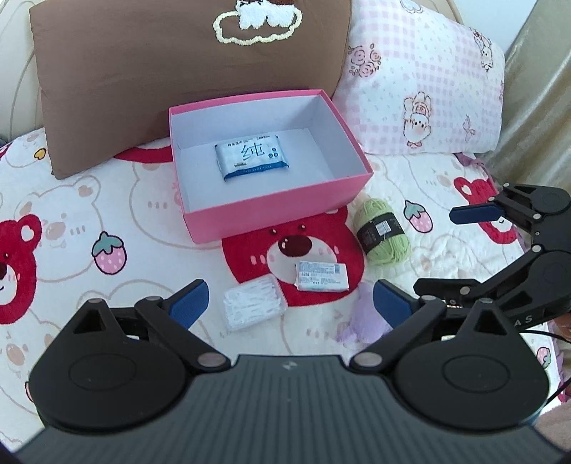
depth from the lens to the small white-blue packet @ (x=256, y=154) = 47cm
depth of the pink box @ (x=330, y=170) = 51cm
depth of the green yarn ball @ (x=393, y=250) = 39cm
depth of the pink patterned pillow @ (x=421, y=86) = 50cm
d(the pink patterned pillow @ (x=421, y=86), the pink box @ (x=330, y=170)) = 31cm
